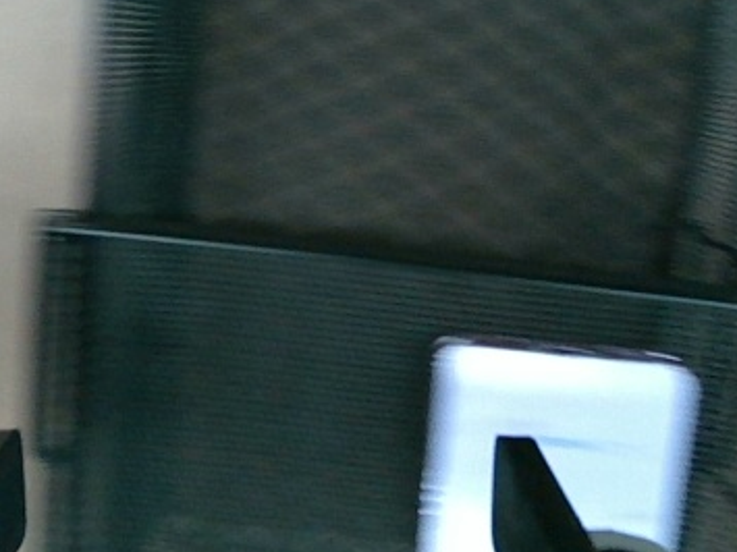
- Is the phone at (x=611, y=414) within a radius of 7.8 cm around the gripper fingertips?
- Nope
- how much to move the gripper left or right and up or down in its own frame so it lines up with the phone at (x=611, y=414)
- 10.2 cm to the right, 2.8 cm down
